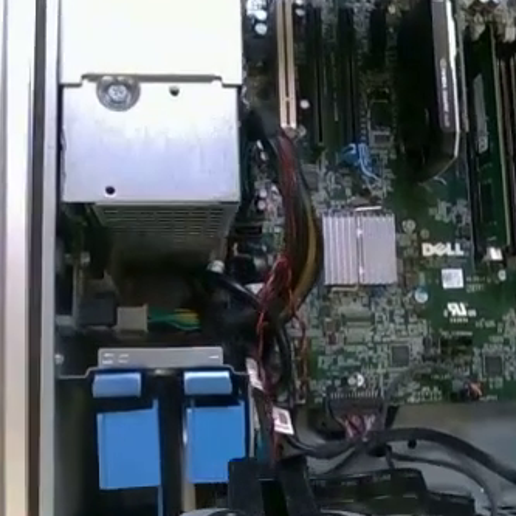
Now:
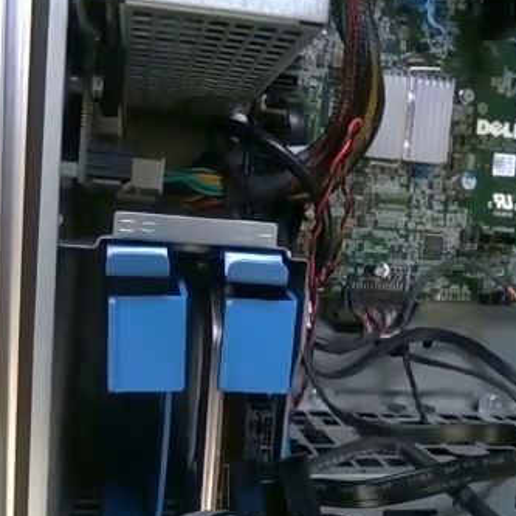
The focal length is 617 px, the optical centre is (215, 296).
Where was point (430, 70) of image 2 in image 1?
[372, 209]
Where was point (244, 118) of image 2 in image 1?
[219, 264]
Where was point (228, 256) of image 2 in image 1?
[186, 375]
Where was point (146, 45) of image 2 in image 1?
[120, 225]
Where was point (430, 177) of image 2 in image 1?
[388, 295]
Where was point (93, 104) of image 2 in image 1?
[83, 271]
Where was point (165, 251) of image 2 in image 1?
[138, 376]
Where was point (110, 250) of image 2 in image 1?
[96, 378]
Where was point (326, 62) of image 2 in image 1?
[283, 213]
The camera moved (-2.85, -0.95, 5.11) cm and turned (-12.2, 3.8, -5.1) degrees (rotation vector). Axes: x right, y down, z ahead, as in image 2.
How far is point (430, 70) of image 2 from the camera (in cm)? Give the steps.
Same point in image 1: (372, 209)
Lens distortion: small
With the camera's turn undone = (372, 209) rotated by (12.2, -3.8, 5.1) degrees = (349, 85)
Parallax in x = 349 - 430 = -81 px
Pixels from centre = 349 - 215 = 134 px
Depth = (focal length · move right - pixels from centre · move ahead) / parallax = (617 · (-2.85) - 134 · 5.11) / (-81) = (-1758.45 - 684.74) / (-81) = -2443.19 / (-81) = 30.2 cm
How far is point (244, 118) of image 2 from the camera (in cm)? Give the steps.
Same point in image 1: (219, 264)
Lens distortion: small
With the camera's turn undone = (219, 264) rotated by (12.2, -3.8, 5.1) degrees = (186, 127)
Parallax in x = 186 - 244 = -58 px
Pixels from centre = 186 - 215 = -29 px
Depth = (focal length · move right - pixels from centre · move ahead) / parallax = (617 · (-2.85) - (-29) · 5.11) / (-58) = (-1758.45 - (-148.19)) / (-58) = -1610.26 / (-58) = 27.8 cm
